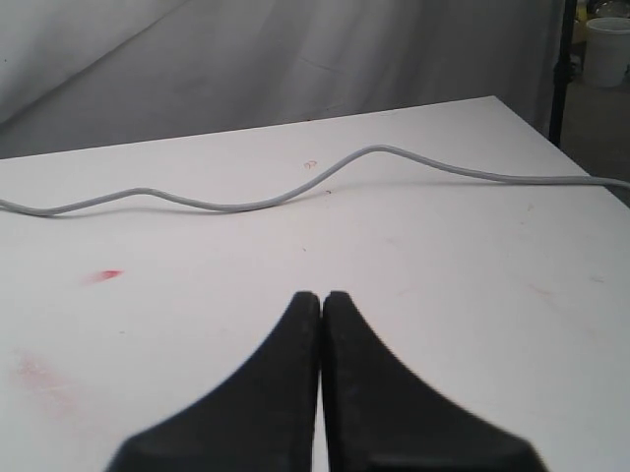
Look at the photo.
(1) For my depth test, please say which of point [137, 184] and point [387, 300] is the farther object. Reply in plain English.
Solution: I'd go with point [137, 184].
(2) If I'm looking through this camera, how far away is point [189, 195], in millimeters? No need to be exact. Reply in plain English.
Solution: I'd estimate 542 mm.
(3) Roughly how far is point [595, 135] from the white bucket seen at [609, 50] in the actual scene, in millimeters? No need to be exact. Reply in plain English.
Solution: approx 700 mm
(4) Need to know the nearer one: point [617, 133] or the white bucket seen at [609, 50]. Reply in plain English.
Solution: Should be point [617, 133].
(5) Hey, which is nearer the camera, point [297, 267] or point [416, 416]? Reply in plain English.
Solution: It's point [416, 416].
(6) What depth would a depth sensor at the camera report for point [595, 135], in millimeters? No need to be exact. Reply in plain English.
Solution: Close to 2259 mm.
(7) How far do you reckon point [416, 416] is from point [387, 300], in millimeters? No need to be exact. Reply in plain English.
Solution: 320 mm
(8) Determine the distance from point [189, 195] to point [297, 267]. (in millimeters) No need to be exact. Reply in plain English.
Solution: It's about 188 mm.
